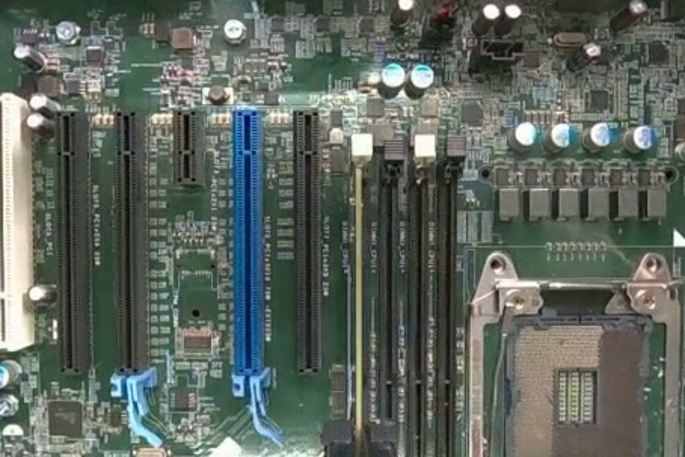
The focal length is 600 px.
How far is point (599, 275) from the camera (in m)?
0.212
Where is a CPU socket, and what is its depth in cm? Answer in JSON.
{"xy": [572, 391], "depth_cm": 21.3}
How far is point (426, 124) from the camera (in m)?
0.207
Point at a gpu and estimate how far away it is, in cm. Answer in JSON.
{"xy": [358, 294], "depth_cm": 20.7}
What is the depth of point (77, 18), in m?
0.209
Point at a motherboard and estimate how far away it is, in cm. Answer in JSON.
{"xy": [213, 263], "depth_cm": 21.2}
